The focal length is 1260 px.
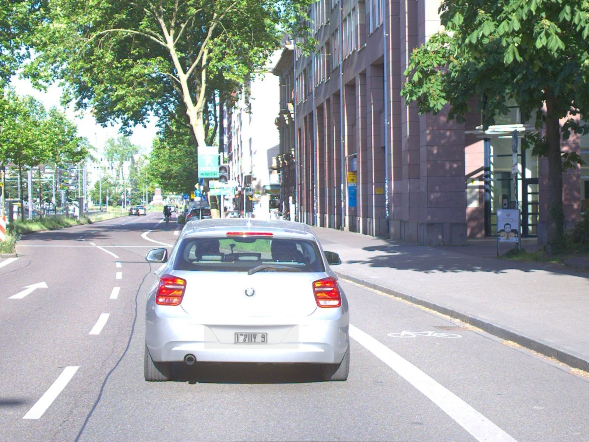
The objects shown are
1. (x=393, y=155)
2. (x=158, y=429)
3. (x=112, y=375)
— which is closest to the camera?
(x=158, y=429)

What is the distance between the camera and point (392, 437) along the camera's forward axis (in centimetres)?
858

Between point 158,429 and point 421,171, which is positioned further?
point 421,171

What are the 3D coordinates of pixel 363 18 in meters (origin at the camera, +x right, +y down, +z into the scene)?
(3.38, -9.87, 61.75)

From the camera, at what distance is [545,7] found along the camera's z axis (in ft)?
61.2

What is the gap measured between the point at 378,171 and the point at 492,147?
10466mm

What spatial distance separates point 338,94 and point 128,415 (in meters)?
63.4

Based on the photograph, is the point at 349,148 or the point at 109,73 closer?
the point at 109,73

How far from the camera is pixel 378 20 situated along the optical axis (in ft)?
178

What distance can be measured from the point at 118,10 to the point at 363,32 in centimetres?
1397

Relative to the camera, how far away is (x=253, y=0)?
2460 inches

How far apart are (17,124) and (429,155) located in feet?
107

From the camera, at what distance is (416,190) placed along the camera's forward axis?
149 feet

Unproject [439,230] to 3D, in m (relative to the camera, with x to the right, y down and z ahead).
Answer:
(4.71, 0.31, 40.88)

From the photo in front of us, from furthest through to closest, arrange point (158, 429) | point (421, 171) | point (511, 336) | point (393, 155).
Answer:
1. point (393, 155)
2. point (421, 171)
3. point (511, 336)
4. point (158, 429)

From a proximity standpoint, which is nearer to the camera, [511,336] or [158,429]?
[158,429]

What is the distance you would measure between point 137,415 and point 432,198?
3585cm

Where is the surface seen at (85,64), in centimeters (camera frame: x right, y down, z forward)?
(-1011, -751, 6110)

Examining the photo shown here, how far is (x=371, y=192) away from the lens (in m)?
57.8

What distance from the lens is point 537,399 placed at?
10.2 m

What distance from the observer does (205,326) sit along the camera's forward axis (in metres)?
10.0

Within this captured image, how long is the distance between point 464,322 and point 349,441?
901 cm

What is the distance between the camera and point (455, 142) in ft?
134
